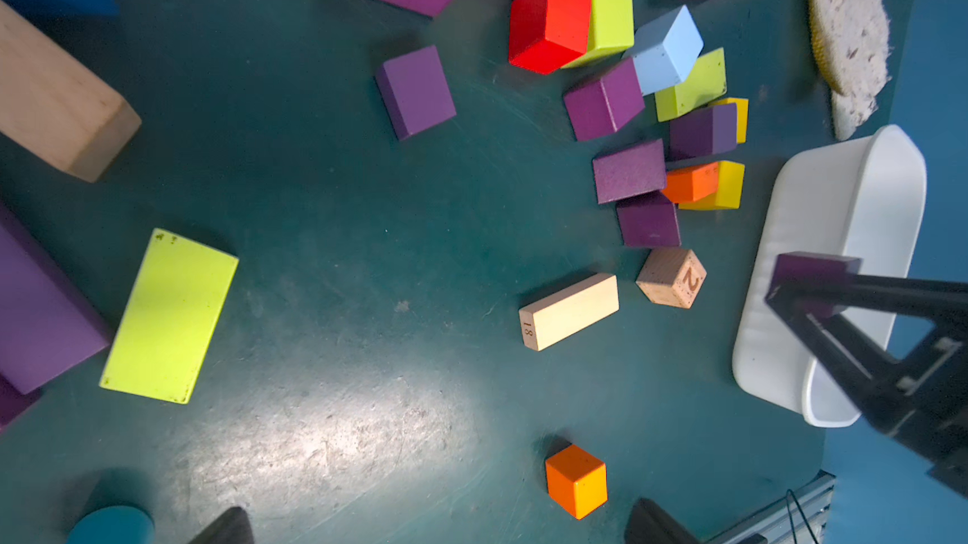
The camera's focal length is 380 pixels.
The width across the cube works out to 3.1 cm.
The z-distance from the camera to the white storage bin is 29.7 cm.
